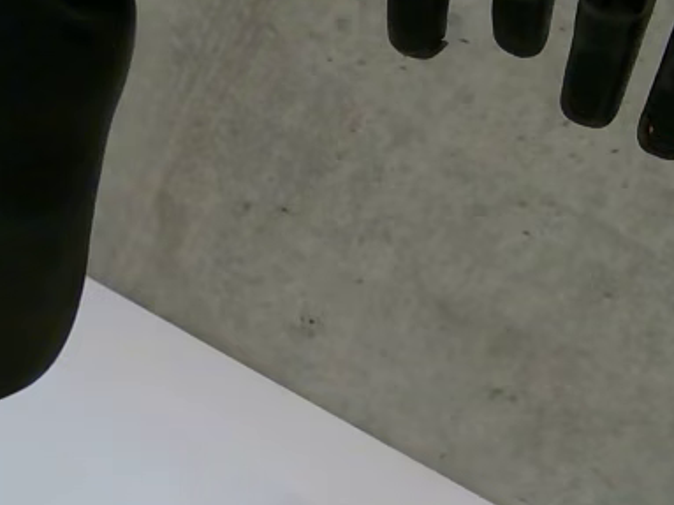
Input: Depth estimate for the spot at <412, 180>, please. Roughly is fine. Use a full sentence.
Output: The spot at <412, 180> appears at a camera distance of 68 cm.
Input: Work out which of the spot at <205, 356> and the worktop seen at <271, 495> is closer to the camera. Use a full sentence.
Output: For the spot at <205, 356> versus the worktop seen at <271, 495>, closer to the camera is the worktop seen at <271, 495>.
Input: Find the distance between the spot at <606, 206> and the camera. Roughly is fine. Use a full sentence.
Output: Relative to the camera, the spot at <606, 206> sits at a depth of 64 cm.
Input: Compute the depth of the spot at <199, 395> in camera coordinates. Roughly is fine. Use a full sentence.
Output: Relative to the camera, the spot at <199, 395> sits at a depth of 66 cm.
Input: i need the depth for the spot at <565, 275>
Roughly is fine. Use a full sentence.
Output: The z-distance from the camera to the spot at <565, 275> is 66 cm.
